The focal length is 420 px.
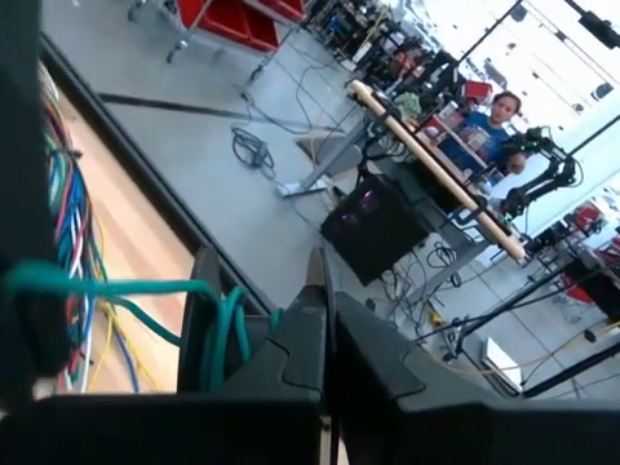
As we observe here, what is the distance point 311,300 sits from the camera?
96 mm

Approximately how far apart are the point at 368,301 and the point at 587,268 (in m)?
1.145

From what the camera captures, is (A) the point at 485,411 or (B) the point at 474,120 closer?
(A) the point at 485,411

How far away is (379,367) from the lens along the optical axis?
0.067 meters

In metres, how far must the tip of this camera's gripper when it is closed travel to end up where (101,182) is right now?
0.338

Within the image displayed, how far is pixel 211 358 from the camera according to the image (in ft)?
0.325

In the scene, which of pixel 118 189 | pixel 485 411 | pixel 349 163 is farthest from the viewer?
pixel 349 163

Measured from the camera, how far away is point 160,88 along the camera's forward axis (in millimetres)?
2374

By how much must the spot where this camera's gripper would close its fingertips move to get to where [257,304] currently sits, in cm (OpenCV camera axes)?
(-5.4, 4.8, 27.9)

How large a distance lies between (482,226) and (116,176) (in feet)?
6.440

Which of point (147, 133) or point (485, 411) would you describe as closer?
point (485, 411)

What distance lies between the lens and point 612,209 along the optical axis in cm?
418.6

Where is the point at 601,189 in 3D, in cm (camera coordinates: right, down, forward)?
(280.9, -41.8, 417.5)

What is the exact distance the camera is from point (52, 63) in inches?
16.63

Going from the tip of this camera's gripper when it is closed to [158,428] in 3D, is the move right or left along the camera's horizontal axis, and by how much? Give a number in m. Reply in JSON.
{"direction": "left", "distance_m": 0.017}

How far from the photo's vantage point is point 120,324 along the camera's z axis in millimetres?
289

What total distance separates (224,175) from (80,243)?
77.58 inches

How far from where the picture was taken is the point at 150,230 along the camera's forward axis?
1.246 ft

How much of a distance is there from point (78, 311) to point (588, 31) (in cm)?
296.0

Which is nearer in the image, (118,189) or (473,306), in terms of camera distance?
(118,189)

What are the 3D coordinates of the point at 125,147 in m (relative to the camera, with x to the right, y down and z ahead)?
(-0.185, -0.085, 0.409)

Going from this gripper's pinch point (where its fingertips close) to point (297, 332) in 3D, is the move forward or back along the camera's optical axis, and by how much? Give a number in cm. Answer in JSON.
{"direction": "back", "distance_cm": 3.1}

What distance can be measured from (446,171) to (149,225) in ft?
6.328

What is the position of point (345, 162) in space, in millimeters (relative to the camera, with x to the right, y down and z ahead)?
(239, -484, 2907)

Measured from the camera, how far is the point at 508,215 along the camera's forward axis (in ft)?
7.732

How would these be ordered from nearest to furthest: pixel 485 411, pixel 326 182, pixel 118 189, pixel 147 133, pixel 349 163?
pixel 485 411 < pixel 118 189 < pixel 147 133 < pixel 349 163 < pixel 326 182

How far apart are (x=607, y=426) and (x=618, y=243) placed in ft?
8.686
